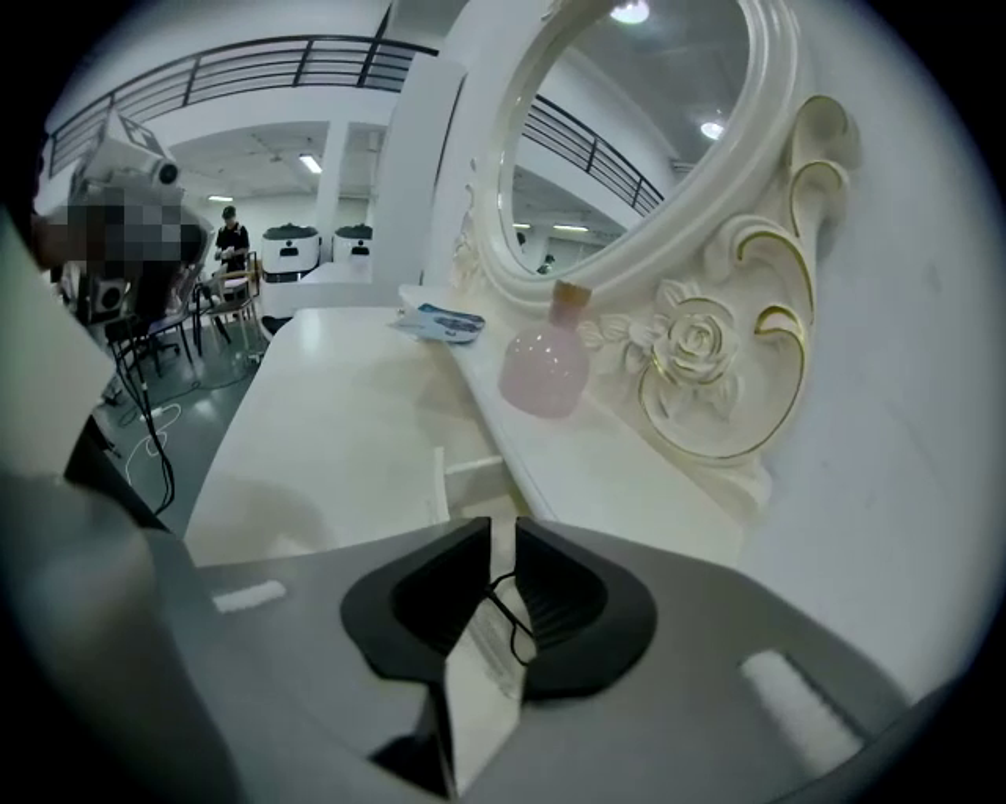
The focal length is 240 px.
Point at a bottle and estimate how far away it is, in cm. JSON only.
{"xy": [544, 369], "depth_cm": 18.6}
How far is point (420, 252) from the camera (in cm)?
102.6
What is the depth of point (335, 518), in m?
0.169
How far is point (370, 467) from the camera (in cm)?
22.1
